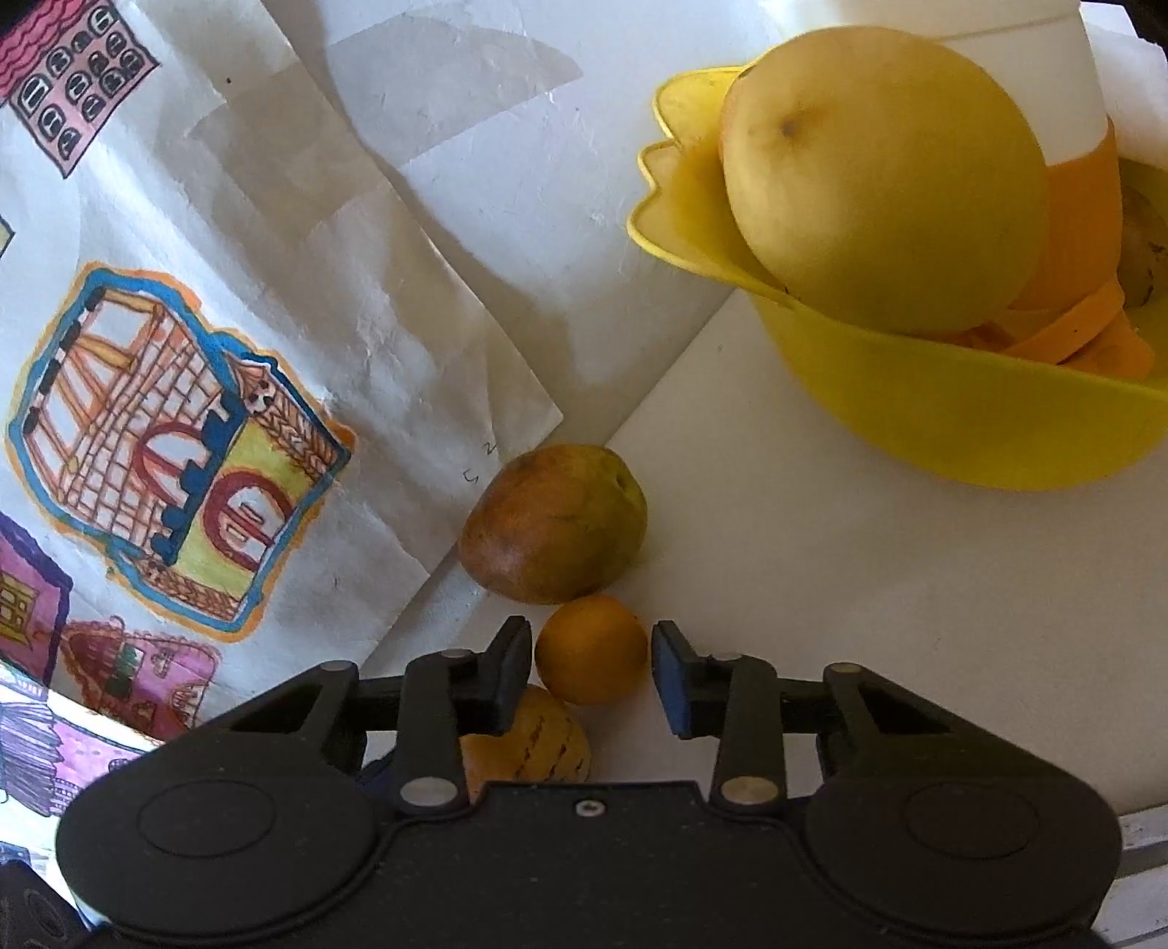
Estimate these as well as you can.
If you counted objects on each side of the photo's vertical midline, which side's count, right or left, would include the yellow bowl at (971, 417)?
right
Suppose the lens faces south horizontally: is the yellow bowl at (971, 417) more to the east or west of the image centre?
west
